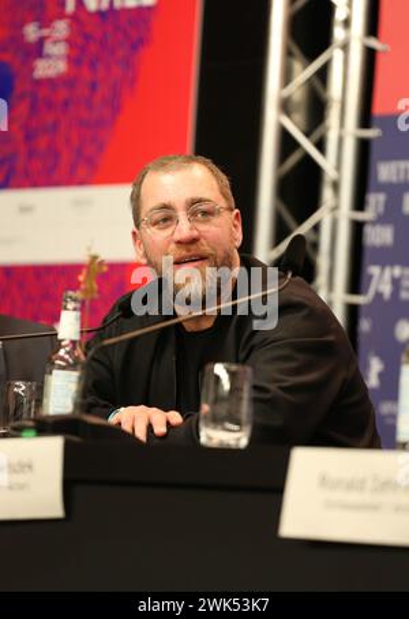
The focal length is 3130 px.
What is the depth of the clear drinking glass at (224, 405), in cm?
405.1
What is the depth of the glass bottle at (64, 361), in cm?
422.2
